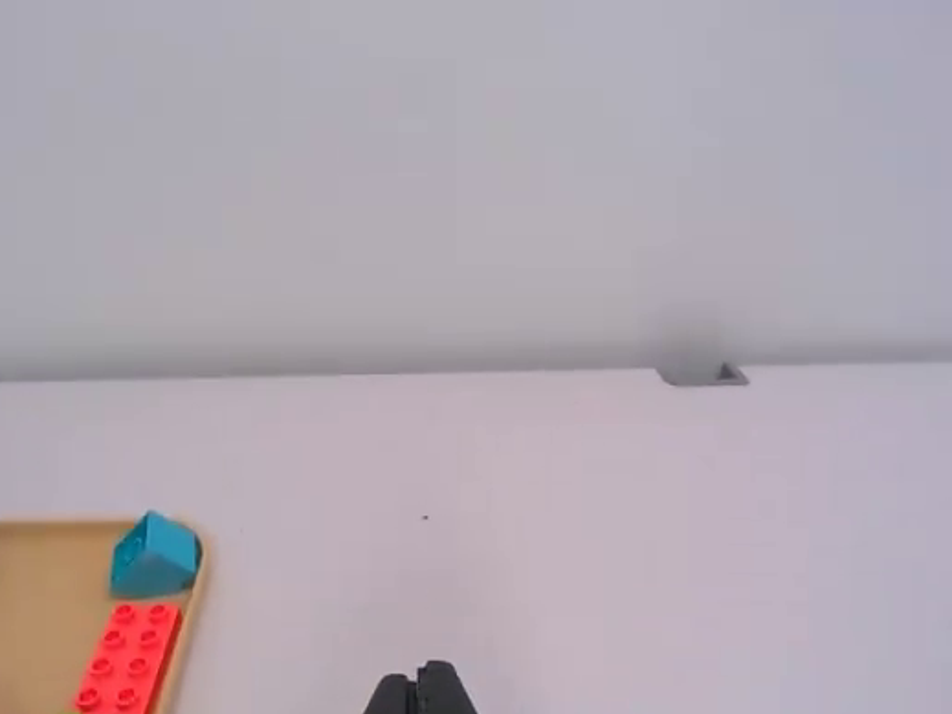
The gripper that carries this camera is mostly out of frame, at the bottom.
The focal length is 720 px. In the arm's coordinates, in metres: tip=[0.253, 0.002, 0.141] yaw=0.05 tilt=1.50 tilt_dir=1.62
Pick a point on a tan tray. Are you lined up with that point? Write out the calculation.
Tan tray: pixel (28, 634)
Spot straight below the gripper: below the picture
Error right in the picture ≈ -0.186 m
Error up in the picture ≈ 0.186 m
Picture right, in the arm's axes = (cos(yaw), sin(yaw)) = (cos(0.05), sin(0.05)) = (0.999, 0.050)
Picture up, in the arm's axes = (-sin(yaw), cos(yaw)) = (-0.050, 0.999)
Move = error right × picture right + error up × picture up = -0.186 × (0.999, 0.050) + 0.186 × (-0.050, 0.999) = (-0.195, 0.177) m
Goal = tip + move = (0.253, 0.002) + (-0.195, 0.177) = (0.058, 0.179) m
Distance to move = √((-0.195)² + 0.177²) = 0.263 m
Lined up (within 0.02 m)? 0.263 ≥ 0.02, so no
